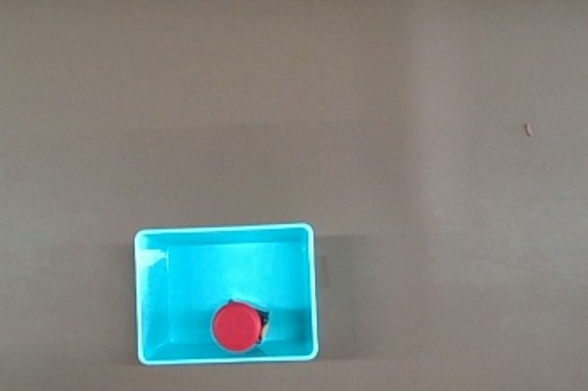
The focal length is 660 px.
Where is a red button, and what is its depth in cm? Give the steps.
Location: (238, 321)
Endpoints: (237, 302), (237, 351)
Apparent size = 351 − 302 = 49 px
Physical size ≈ 3.8 cm
Depth = focal length × physical size / apparent size = 660 × 3.8 / 49 = 51.2 cm
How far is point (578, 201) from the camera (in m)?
0.578
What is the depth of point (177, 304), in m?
0.591
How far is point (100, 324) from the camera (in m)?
0.594
